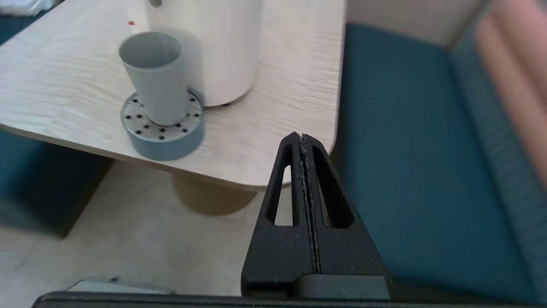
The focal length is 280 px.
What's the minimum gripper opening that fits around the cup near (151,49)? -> 7.0 centimeters
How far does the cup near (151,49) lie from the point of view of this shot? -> 37.1 centimeters
